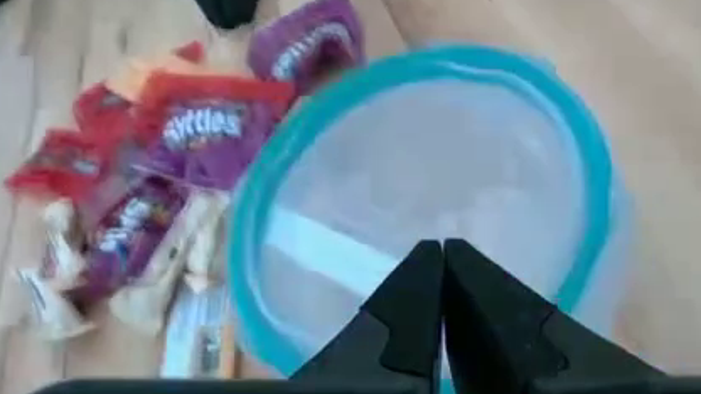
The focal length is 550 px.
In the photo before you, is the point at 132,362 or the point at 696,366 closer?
the point at 696,366

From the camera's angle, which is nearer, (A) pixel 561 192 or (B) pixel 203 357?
(A) pixel 561 192

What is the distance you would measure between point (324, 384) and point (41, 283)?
335 mm

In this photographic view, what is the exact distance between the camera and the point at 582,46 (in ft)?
0.859

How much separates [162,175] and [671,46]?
10.35 inches

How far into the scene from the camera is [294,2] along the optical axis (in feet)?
1.288

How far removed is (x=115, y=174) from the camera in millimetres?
337

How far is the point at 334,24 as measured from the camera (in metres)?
0.335

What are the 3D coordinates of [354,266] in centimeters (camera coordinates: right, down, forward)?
(0.1, 1.9, 14.9)

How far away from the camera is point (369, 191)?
0.162 metres

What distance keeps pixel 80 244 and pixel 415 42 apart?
227 millimetres

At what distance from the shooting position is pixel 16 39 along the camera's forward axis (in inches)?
22.37

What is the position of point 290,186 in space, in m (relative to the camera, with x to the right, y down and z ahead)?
(-0.018, -0.004, 0.175)

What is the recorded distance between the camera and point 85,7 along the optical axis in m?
0.538

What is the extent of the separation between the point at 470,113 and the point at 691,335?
10.9 cm

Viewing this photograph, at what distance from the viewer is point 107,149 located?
14.56 inches

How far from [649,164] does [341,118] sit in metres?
0.131

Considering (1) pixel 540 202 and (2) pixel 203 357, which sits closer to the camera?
(1) pixel 540 202

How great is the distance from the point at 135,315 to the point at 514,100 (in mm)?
215

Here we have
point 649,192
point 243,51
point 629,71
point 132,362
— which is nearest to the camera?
point 649,192

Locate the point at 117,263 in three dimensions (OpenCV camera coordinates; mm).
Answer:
(-120, 34, 294)

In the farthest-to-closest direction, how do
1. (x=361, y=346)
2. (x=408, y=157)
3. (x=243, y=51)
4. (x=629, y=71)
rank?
(x=243, y=51), (x=629, y=71), (x=408, y=157), (x=361, y=346)

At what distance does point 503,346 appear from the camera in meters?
0.066
